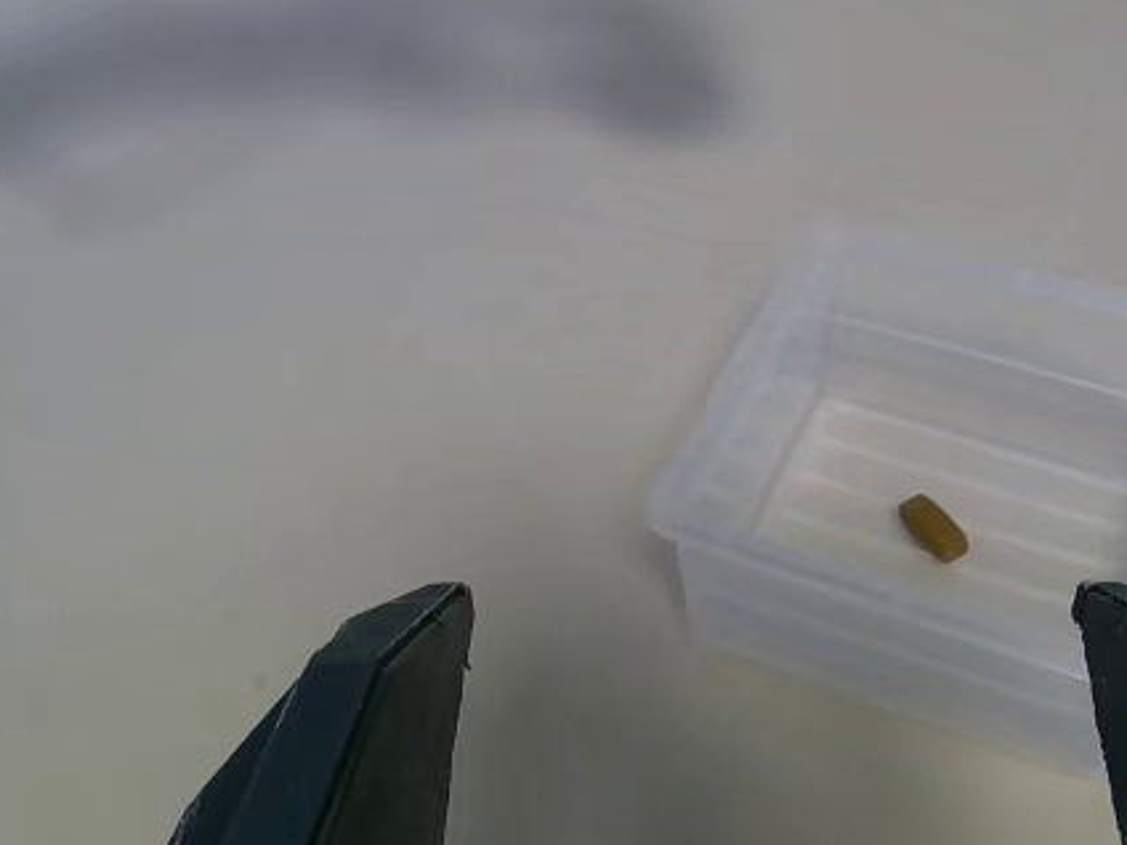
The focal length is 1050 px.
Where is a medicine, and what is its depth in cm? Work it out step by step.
Position in the image: (928, 522)
Edge pixels: (904, 501), (960, 557)
Apparent size = √((960 - 904)² + (557 - 501)²) = 79 px
True size ≈ 1.9 cm
Depth = focal length · true size / apparent size = 1050 · 1.9 / 79 = 25.3 cm
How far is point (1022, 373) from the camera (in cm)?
27.4
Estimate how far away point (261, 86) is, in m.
0.401
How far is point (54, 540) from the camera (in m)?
0.259
